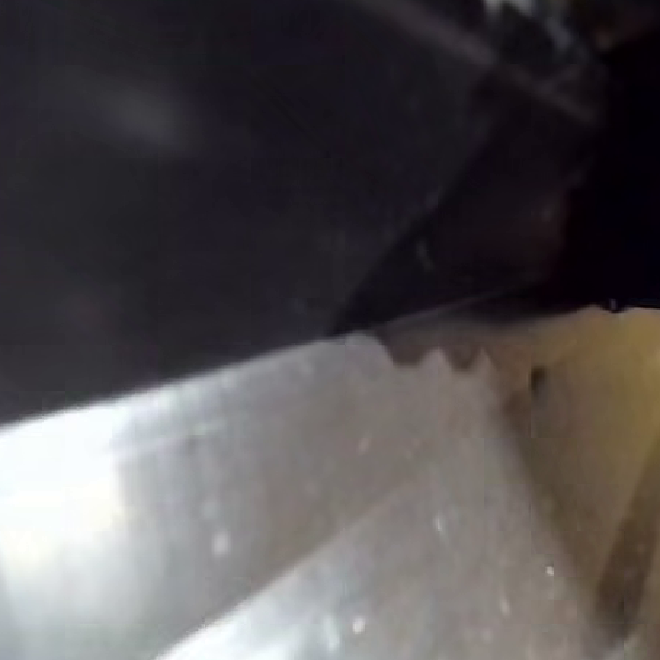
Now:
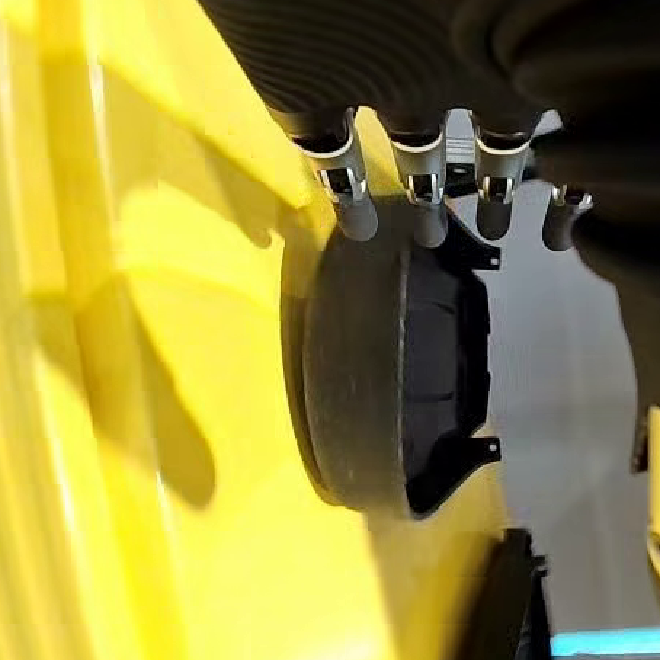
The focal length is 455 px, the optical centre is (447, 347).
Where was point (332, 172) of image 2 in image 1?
moved
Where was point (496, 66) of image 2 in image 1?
on the gripper
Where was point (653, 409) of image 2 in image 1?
on the gripper
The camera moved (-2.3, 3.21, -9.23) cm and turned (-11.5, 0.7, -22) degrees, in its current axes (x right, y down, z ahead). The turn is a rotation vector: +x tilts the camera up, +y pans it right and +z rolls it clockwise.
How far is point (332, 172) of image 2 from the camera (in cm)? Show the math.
Same point in image 1: it moved, so can't triangulate
Depth ≈ 13.4 cm
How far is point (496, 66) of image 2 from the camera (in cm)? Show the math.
Same point in image 1: it moves with the camera, so can't triangulate
Depth ≈ 6.4 cm
